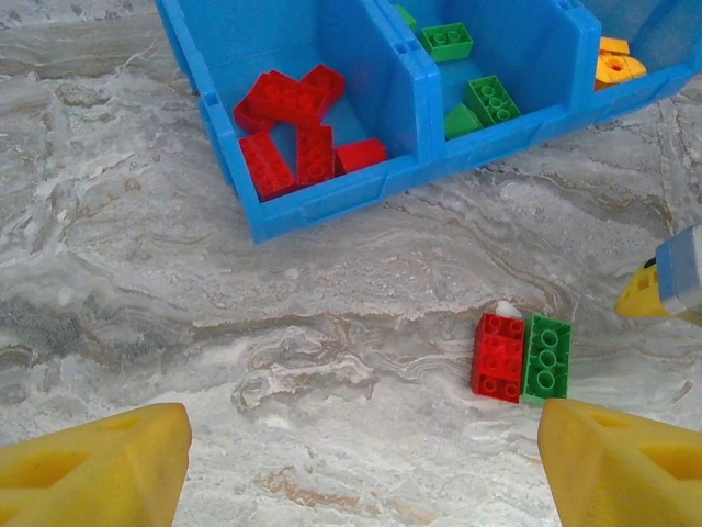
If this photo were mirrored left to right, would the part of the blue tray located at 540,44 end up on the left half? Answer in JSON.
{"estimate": "yes"}
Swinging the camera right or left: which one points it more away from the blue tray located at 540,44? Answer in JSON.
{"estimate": "left"}
